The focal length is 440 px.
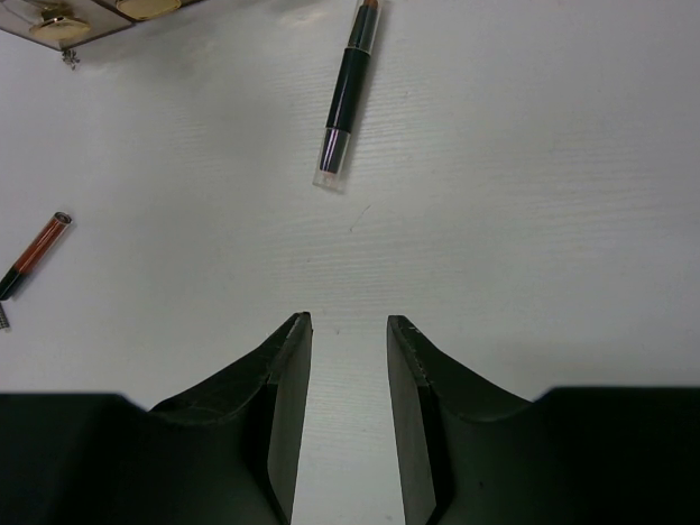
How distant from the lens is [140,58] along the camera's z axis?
326mm

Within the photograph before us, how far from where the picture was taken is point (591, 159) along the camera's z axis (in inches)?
9.51

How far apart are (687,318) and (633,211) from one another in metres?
0.063

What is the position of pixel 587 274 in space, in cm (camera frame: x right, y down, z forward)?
(13.3, 0.7, 24.7)

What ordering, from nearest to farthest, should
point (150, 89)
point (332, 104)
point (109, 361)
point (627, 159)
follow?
1. point (627, 159)
2. point (332, 104)
3. point (150, 89)
4. point (109, 361)

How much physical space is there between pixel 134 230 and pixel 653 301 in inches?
13.78

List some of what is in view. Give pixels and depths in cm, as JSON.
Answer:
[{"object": "red pencil", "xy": [31, 255], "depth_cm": 36.2}, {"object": "black pencil", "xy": [348, 93], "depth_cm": 26.7}]

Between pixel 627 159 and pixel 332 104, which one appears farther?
pixel 332 104

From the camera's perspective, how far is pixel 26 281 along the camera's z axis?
14.93 inches

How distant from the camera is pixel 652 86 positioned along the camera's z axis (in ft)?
0.756

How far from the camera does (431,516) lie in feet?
0.256

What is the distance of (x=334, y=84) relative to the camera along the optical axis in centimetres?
28.3

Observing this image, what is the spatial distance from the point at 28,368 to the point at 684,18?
1.745ft

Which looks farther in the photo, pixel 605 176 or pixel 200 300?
pixel 200 300

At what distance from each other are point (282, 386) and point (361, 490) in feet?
0.767

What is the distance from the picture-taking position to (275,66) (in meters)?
0.294

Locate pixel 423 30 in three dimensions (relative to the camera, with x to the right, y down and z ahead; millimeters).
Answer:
(44, -139, 264)

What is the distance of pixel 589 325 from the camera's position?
24.8cm
